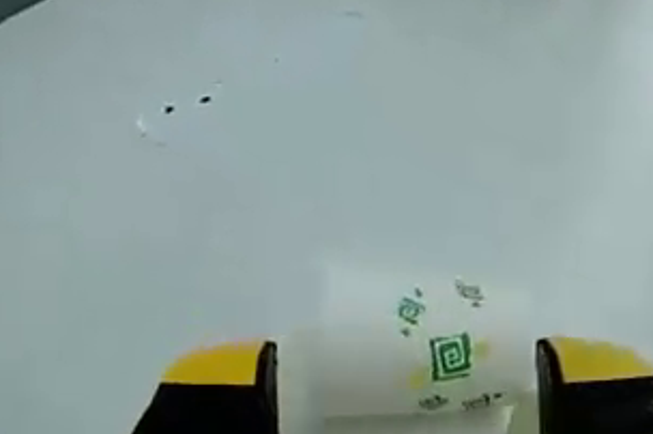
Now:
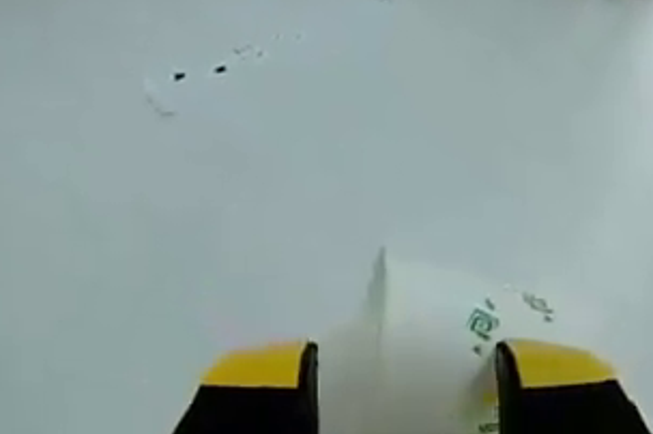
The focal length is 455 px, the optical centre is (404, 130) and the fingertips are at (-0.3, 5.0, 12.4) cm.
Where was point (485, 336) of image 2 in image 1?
[412, 321]
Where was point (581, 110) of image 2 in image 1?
[553, 103]
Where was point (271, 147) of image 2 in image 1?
[255, 168]
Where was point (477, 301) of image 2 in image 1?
[407, 291]
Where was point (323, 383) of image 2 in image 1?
[281, 380]
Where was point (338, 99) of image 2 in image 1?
[315, 117]
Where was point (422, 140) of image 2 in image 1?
[395, 149]
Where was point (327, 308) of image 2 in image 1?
[304, 316]
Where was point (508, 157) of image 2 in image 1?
[479, 157]
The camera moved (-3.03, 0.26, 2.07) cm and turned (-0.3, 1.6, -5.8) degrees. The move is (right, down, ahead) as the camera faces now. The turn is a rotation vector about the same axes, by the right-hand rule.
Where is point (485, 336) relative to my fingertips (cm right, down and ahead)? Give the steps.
Match in image 1: (412, 321)
Lens distortion: significant, but it mostly cancels in the depth
Without the rotation = (412, 321) rotated by (0.3, -1.6, 5.8) degrees = (380, 317)
Parallax in x = 380 - 485 = -105 px
Pixels from centre = 380 - 404 = -24 px
Depth = (focal length · move right - pixels from centre · move ahead) / parallax = (455 · (-3.03) - (-24) · 2.07) / (-105) = (-1378.65 - (-49.68)) / (-105) = -1328.97 / (-105) = 12.7 cm
Right of the camera ≈ 2.5 cm
Down from the camera ≈ 6.3 cm
From the fingertips = (right, down, depth) - fingertips = (2.5, 6.3, 12.7) - (-0.3, 5.0, 12.4) = (2.8, 1.3, 0.3) cm
Would the fingertips close on that exact spot? maybe
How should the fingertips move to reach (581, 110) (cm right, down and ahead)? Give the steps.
Match in image 1: (553, 103)
Lens distortion: too large to triangulate
Depth by eye ≈ 33.7 cm
Right of the camera ≈ 13.8 cm
Down from the camera ≈ -1.5 cm
From the fingertips = (right, down, depth) - fingertips = (13.8, -1.5, 33.7) - (-0.3, 5.0, 12.4) = (14.1, -6.5, 21.3) cm
Would the fingertips close on that exact spot? no
